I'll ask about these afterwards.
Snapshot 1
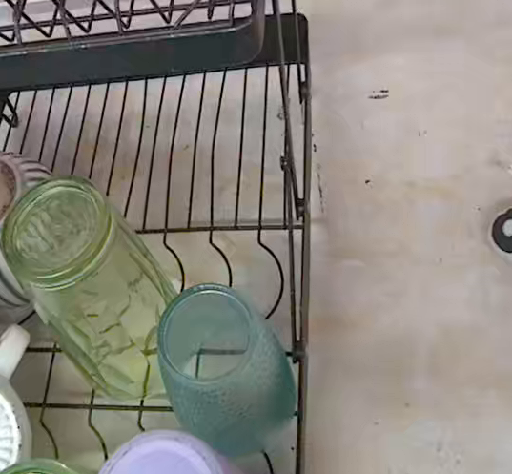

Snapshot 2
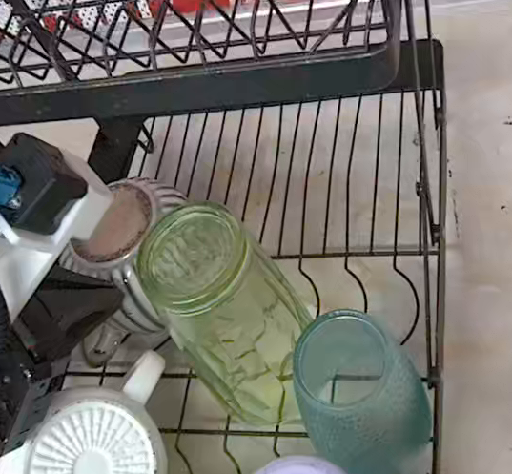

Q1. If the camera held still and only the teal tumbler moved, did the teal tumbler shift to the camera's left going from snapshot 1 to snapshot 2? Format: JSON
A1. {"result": "no"}

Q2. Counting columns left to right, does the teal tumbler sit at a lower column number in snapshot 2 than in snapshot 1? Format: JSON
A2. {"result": "no"}

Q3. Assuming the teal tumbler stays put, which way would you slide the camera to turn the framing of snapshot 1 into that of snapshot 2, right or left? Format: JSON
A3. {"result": "left"}

